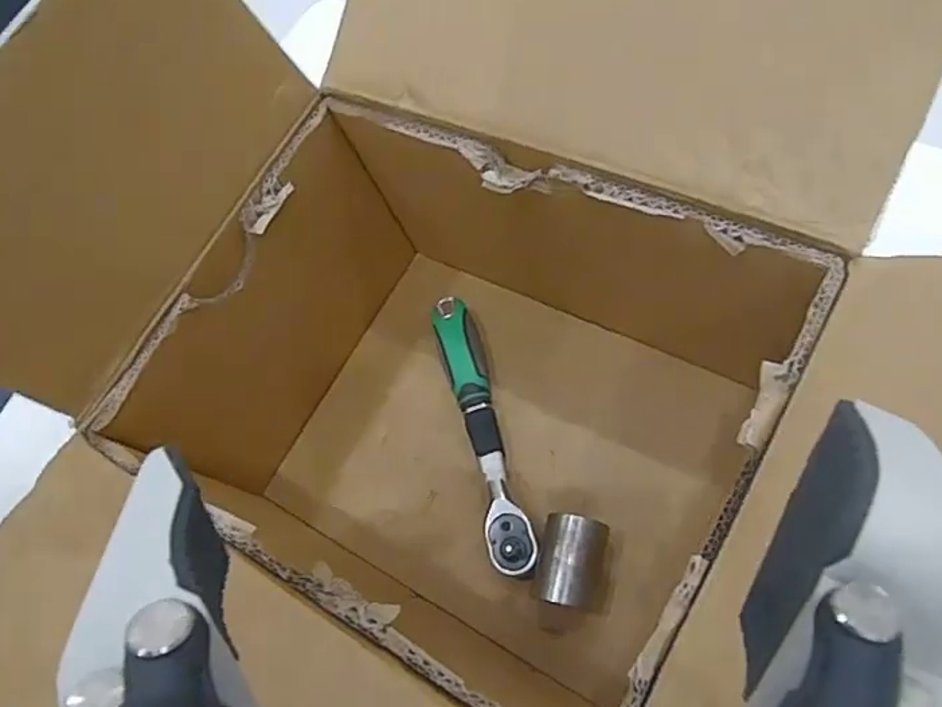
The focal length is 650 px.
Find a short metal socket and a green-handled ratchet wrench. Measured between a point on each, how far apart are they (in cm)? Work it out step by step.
Short metal socket: at (571, 561), depth ≈ 37.0 cm
Green-handled ratchet wrench: at (465, 383), depth ≈ 43.2 cm
Offset in the image plane ≈ 11.9 cm
Depth offset = 43.2 − 37.0 = 6.2 cm
Straight-line distance = √(offset in the image plane² + depth offset²) = √(11.9² + 6.2²) = 13.4 cm
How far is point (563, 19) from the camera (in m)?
0.32
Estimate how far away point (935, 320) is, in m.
0.24
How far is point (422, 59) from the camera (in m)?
0.35
